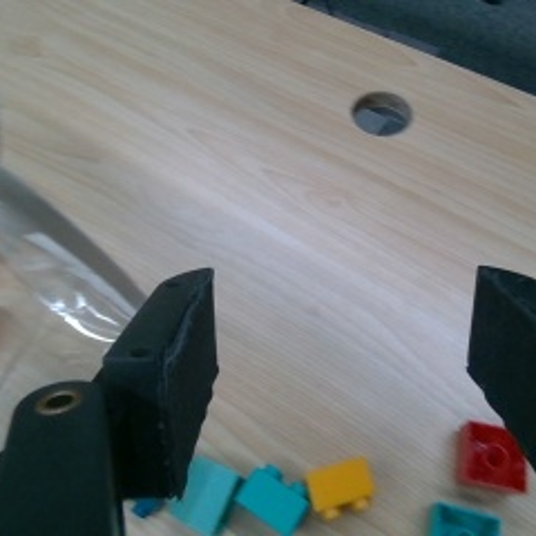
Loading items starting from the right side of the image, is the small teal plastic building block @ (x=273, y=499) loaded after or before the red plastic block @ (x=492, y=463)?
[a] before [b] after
[b] after
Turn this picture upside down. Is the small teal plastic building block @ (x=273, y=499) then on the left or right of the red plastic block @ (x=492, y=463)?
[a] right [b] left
[a] right
